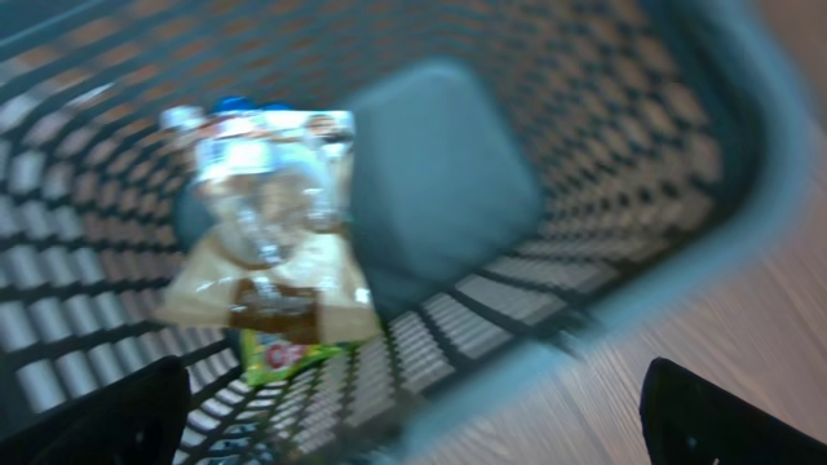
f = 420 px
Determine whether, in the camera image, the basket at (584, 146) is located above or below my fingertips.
above
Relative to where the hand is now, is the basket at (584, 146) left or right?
right
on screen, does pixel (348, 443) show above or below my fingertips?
below
